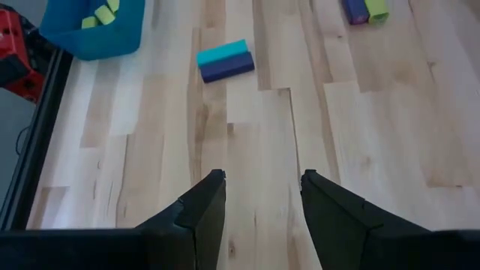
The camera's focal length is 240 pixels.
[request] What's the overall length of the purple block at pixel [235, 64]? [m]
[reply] close to 0.075m
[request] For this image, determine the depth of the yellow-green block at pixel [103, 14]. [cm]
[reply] Close to 42.1cm.
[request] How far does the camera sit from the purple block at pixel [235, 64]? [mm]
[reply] 340mm.
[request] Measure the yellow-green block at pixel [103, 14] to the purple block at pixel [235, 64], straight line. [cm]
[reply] My estimate is 27.2cm.
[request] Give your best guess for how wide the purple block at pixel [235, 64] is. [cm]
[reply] Approximately 2.7cm.
